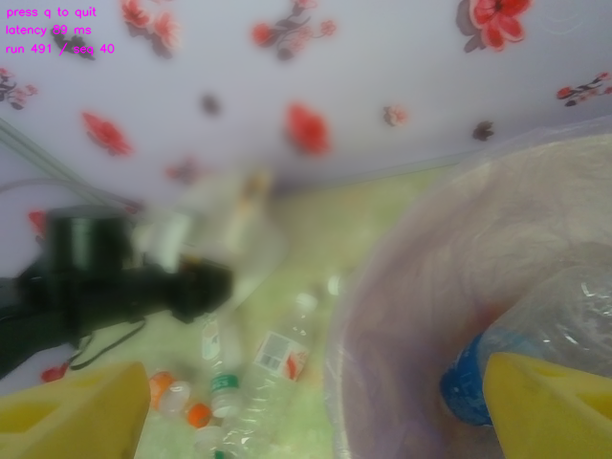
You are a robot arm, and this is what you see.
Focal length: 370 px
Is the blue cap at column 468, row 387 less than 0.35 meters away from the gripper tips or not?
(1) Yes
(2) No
(1)
